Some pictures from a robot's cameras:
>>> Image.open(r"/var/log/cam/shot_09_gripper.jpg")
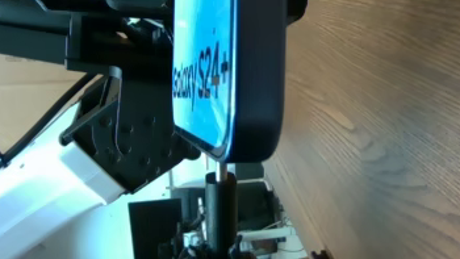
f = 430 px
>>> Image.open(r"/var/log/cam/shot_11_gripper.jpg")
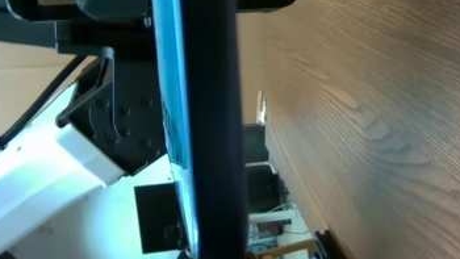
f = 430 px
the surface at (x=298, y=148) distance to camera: 67 centimetres.
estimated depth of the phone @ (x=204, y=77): 5 centimetres.
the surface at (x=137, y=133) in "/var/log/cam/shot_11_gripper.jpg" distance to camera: 25 centimetres.
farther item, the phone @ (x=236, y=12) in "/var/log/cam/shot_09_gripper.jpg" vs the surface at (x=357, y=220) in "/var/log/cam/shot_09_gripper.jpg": The surface at (x=357, y=220) in "/var/log/cam/shot_09_gripper.jpg".
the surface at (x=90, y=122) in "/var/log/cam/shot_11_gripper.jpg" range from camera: 25 centimetres.
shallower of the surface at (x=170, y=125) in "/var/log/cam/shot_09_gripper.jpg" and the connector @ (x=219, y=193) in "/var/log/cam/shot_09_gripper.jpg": The connector @ (x=219, y=193) in "/var/log/cam/shot_09_gripper.jpg".
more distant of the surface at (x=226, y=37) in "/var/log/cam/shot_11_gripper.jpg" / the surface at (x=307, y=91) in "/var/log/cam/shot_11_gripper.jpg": The surface at (x=307, y=91) in "/var/log/cam/shot_11_gripper.jpg".
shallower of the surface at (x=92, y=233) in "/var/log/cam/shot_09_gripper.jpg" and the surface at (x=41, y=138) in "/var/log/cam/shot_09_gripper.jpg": The surface at (x=41, y=138) in "/var/log/cam/shot_09_gripper.jpg".
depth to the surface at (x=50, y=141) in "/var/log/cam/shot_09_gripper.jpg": 27 centimetres.
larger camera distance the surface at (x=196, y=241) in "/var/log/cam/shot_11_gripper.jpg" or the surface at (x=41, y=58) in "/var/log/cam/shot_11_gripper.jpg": The surface at (x=41, y=58) in "/var/log/cam/shot_11_gripper.jpg".
